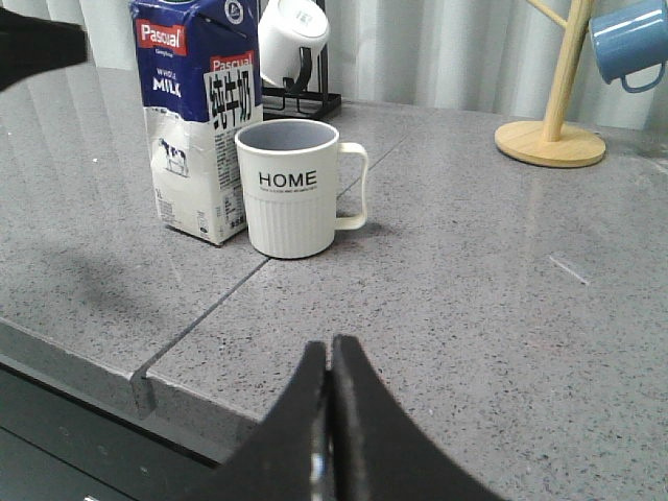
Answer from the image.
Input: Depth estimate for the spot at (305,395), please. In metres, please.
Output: 0.09 metres
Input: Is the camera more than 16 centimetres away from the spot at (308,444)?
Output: nope
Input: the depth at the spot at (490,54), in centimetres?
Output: 75 centimetres
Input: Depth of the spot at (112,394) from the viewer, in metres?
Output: 0.34 metres
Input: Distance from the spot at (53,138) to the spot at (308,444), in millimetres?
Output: 751 millimetres
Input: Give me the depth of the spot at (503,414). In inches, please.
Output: 11 inches
